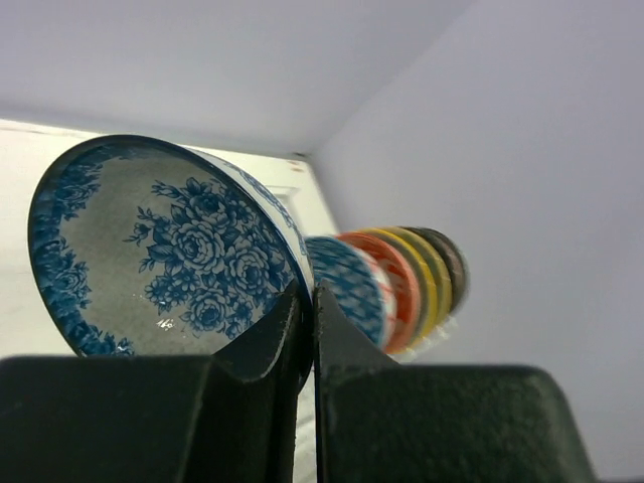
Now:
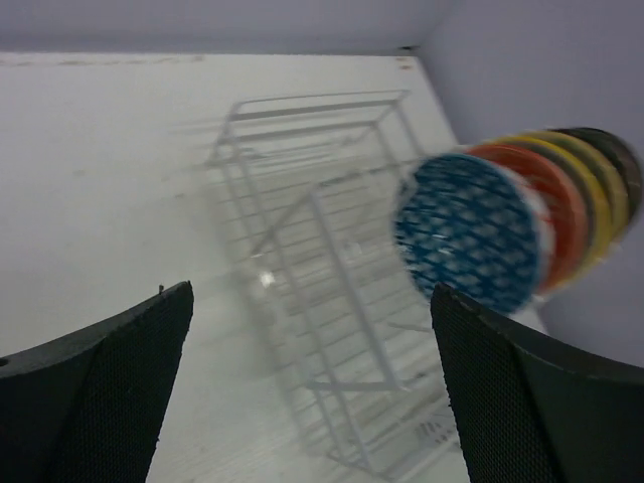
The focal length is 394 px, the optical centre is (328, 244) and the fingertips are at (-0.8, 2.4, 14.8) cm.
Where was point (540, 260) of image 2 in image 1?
[384, 323]
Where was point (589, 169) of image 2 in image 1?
[423, 258]
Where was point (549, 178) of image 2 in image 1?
[396, 262]
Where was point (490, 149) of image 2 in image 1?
[352, 236]
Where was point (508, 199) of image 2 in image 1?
[365, 276]
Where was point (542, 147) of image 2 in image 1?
[389, 237]
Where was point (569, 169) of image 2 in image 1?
[408, 256]
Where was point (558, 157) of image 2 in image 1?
[400, 246]
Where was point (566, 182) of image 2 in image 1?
[405, 266]
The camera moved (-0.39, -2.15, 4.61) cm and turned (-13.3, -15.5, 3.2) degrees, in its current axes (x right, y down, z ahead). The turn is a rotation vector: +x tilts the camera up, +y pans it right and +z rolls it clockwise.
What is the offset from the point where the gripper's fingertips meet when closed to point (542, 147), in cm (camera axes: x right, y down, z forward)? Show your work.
In image 1: (389, 237)
Lens distortion: small, but there's too little parallax to triangulate reliably
Depth ≈ 27.8 cm
Right of the camera ≈ 15.3 cm
Down from the camera ≈ -7.0 cm
Offset = (right, down, depth) − fingertips = (15.3, -7.0, 27.8) − (-0.8, 2.4, 14.8) = (16.1, -9.4, 13.0) cm
Between the fingers? no
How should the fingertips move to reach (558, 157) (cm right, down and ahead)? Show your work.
In image 1: (400, 246)
Lens distortion: small, but there's too little parallax to triangulate reliably
Depth ≈ 27.0 cm
Right of the camera ≈ 16.0 cm
Down from the camera ≈ -6.1 cm
Offset = (right, down, depth) − fingertips = (16.0, -6.1, 27.0) − (-0.8, 2.4, 14.8) = (16.8, -8.5, 12.2) cm
Between the fingers? no
